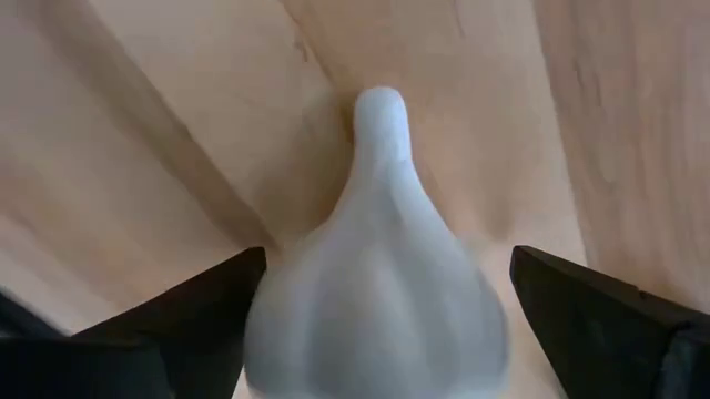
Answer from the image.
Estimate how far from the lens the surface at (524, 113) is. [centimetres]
9.3 cm or so.
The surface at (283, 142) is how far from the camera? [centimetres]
Its depth is about 9.6 cm.
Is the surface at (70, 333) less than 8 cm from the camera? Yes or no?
No
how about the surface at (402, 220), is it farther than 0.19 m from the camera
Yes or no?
No
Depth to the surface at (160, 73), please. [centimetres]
The camera is 8.6 cm from the surface at (160, 73).
